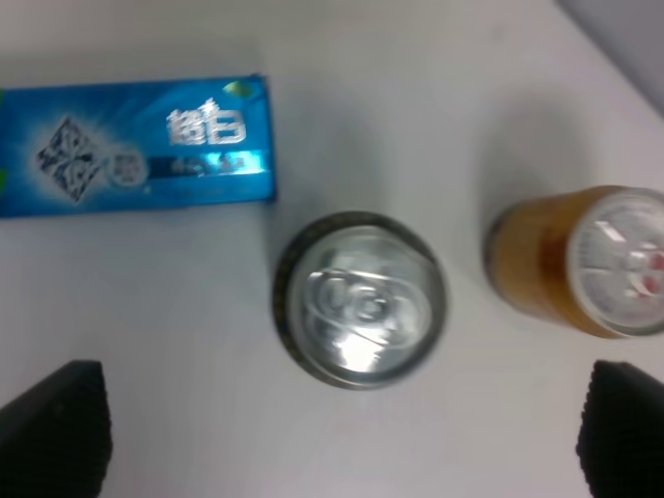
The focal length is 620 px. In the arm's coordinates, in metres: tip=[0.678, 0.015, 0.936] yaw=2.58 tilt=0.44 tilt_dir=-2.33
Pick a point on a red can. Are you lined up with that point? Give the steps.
Red can: pixel (360, 301)
Going straight down, the gripper lands at: (316, 352)
Error right in the image ≈ 0.015 m
Error up in the image ≈ 0.018 m
Image right, in the arm's axes = (cos(yaw), sin(yaw)) = (cos(2.58), sin(2.58)) = (-0.846, 0.533)
Image up, in the arm's axes = (-sin(yaw), cos(yaw)) = (-0.533, -0.846)
Move = error right · image right + error up · image up = 0.015 · (-0.846, 0.533) + 0.018 · (-0.533, -0.846) = (-0.022, -0.007) m
New position = tip + move = (0.678, 0.015) + (-0.022, -0.007) = (0.656, 0.008) m
Distance to move = √((-0.022)² + (-0.007)²) = 0.023 m
Lined up (within 0.02 m)? 0.023 ≥ 0.02, so no
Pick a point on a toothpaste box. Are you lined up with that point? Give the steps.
Toothpaste box: pixel (136, 145)
Going straight down, the gripper lands at: (316, 352)
Error right in the image ≈ -0.072 m
Error up in the image ≈ 0.082 m
Image right, in the arm's axes = (cos(yaw), sin(yaw)) = (cos(2.58), sin(2.58)) = (-0.846, 0.533)
Image up, in the arm's axes = (-sin(yaw), cos(yaw)) = (-0.533, -0.846)
Move = error right · image right + error up · image up = -0.072 · (-0.846, 0.533) + 0.082 · (-0.533, -0.846) = (0.017, -0.108) m
New position = tip + move = (0.678, 0.015) + (0.017, -0.108) = (0.695, -0.093) m
Distance to move = √(0.017² + (-0.108)²) = 0.109 m
Lined up (within 0.02 m)? 0.109 ≥ 0.02, so no
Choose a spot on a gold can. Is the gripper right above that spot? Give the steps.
Gold can: pixel (581, 260)
Going straight down, the gripper lands at: (316, 352)
Error right in the image ≈ 0.100 m
Error up in the image ≈ 0.032 m
Image right, in the arm's axes = (cos(yaw), sin(yaw)) = (cos(2.58), sin(2.58)) = (-0.846, 0.533)
Image up, in the arm's axes = (-sin(yaw), cos(yaw)) = (-0.533, -0.846)
Move = error right · image right + error up · image up = 0.100 · (-0.846, 0.533) + 0.032 · (-0.533, -0.846) = (-0.102, 0.026) m
New position = tip + move = (0.678, 0.015) + (-0.102, 0.026) = (0.576, 0.041) m
Distance to move = √((-0.102)² + 0.026²) = 0.105 m
Lined up (within 0.02 m)? 0.105 ≥ 0.02, so no
